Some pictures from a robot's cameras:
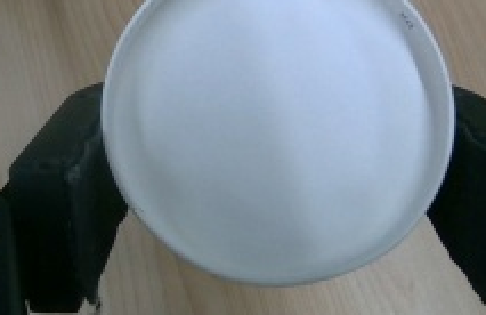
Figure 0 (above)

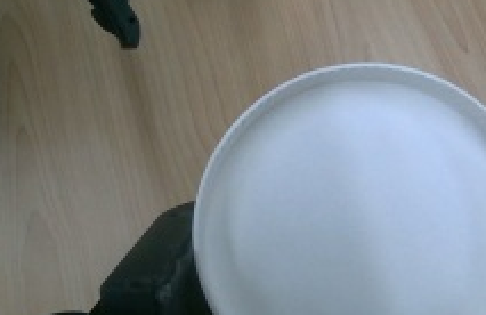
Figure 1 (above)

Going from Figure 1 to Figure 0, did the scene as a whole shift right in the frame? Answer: No
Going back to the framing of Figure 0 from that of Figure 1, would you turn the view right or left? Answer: Right
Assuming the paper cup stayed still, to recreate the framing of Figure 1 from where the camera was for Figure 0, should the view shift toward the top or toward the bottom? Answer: Toward the top
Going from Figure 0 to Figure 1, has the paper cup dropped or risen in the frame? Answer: Dropped
